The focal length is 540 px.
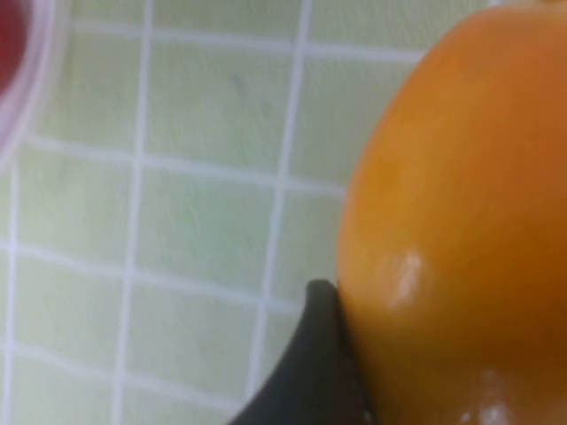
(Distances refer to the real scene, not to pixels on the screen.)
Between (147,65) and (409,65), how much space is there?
8.5 cm

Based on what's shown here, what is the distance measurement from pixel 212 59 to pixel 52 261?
0.10 m

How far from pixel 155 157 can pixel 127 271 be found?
0.04m

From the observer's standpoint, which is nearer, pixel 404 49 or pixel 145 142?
pixel 404 49

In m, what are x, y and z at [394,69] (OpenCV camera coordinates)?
(0.032, -0.044, 0.154)

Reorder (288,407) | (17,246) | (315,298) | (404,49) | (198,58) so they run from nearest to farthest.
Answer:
1. (288,407)
2. (315,298)
3. (404,49)
4. (198,58)
5. (17,246)

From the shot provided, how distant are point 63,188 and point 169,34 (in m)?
0.07

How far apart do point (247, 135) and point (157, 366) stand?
91mm

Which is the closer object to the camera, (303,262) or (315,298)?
(315,298)

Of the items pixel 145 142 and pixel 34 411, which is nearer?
pixel 145 142

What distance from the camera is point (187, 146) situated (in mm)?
178

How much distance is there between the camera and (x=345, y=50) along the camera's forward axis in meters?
0.16

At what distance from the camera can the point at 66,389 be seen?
0.688 feet

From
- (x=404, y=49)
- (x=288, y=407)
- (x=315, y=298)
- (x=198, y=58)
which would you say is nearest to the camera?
(x=288, y=407)

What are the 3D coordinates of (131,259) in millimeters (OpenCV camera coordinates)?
(-53, 13, 192)

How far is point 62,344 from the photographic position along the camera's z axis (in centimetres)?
20.7

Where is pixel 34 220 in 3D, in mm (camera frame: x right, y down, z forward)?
(-92, -1, 201)

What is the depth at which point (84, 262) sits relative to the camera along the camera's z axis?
19.7 centimetres

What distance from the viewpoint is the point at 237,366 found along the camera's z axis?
7.50 inches

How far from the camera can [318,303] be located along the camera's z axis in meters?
0.10

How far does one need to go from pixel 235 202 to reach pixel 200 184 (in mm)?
13

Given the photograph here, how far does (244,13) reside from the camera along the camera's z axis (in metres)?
0.17

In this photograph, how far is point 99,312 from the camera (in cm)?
19.9
